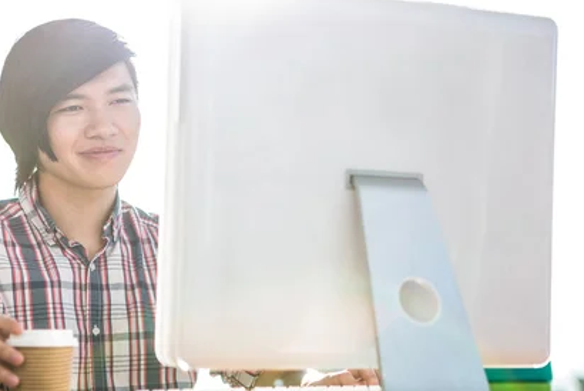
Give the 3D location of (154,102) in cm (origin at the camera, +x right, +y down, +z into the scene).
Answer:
(-15, -10, 113)

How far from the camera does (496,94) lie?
1.17 metres

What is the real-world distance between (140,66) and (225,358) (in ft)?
3.68

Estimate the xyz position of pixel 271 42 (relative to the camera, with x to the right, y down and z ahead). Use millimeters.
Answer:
(-21, -158, 1043)

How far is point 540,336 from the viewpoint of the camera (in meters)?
1.18

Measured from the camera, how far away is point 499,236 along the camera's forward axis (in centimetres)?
116

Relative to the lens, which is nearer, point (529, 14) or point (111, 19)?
point (529, 14)

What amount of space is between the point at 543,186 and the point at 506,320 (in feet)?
0.54

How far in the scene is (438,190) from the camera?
1.13 m

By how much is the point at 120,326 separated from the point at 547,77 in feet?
3.34

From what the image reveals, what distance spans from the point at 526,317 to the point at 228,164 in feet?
1.32

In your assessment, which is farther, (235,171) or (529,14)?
(529,14)

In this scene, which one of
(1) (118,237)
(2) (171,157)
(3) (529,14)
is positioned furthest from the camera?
(1) (118,237)

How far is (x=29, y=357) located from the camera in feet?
4.05

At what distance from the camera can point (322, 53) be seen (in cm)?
107

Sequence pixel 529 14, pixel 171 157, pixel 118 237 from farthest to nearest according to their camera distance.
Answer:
pixel 118 237, pixel 529 14, pixel 171 157

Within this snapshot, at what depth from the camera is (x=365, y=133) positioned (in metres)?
1.09

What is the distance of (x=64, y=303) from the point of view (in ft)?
6.13

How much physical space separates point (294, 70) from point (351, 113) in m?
0.08

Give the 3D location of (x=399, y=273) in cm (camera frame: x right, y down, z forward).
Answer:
(11, 8, 106)

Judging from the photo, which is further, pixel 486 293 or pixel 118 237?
pixel 118 237

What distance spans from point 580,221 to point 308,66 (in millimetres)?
5573

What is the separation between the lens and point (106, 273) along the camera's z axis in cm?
193
